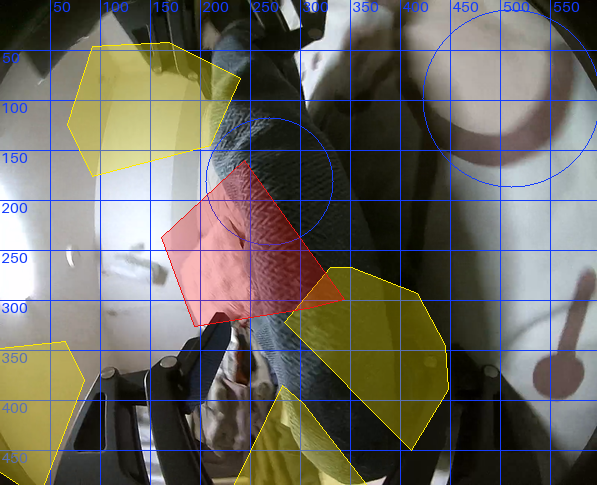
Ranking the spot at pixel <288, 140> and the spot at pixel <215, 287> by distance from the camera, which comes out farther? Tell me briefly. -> the spot at pixel <215, 287>
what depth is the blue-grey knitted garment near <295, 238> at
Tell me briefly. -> Maybe 2.3 inches.
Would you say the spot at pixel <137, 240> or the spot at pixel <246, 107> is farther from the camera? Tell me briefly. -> The spot at pixel <137, 240> is deeper.
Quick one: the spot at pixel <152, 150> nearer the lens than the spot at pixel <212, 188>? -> no
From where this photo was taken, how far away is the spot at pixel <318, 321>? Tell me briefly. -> Maybe 2.2 inches.
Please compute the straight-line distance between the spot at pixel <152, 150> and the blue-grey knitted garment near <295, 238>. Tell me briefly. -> Roughly 61.1 inches.
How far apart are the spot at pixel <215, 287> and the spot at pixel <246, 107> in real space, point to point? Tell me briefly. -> That's roughly 29.7 inches.
